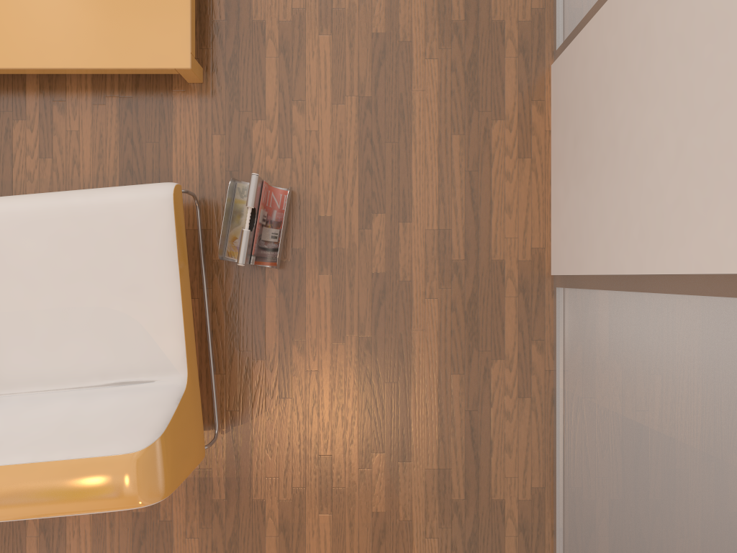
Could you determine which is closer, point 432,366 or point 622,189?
point 622,189

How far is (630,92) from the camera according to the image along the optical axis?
1.49 metres

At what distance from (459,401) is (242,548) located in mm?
874

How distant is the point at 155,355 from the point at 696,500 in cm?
136

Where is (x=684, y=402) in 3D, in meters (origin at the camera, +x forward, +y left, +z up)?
(1.27, -0.63, -0.25)

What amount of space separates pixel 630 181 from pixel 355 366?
1058mm

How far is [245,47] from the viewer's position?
7.00 feet

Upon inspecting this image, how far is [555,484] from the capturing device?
211 cm

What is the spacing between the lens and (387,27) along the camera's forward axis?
213cm

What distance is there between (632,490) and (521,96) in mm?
1273

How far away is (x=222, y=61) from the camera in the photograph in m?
2.13

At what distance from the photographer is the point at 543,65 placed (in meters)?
2.13

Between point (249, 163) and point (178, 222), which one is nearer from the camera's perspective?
point (178, 222)

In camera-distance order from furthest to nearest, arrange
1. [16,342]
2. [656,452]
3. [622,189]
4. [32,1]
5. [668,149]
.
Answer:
[32,1] → [16,342] → [622,189] → [656,452] → [668,149]

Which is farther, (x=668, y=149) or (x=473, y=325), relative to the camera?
(x=473, y=325)

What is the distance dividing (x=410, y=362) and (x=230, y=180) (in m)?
0.83

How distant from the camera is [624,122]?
152 centimetres

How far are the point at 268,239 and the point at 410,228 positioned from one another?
18.6 inches

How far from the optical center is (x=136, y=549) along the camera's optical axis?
6.99 ft

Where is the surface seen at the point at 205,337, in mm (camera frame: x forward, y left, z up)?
(2131, 544, -203)

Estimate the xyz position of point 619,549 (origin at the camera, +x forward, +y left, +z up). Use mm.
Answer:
(1602, -630, -686)

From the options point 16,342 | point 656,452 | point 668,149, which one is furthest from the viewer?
point 16,342

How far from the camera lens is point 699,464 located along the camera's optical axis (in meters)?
1.21
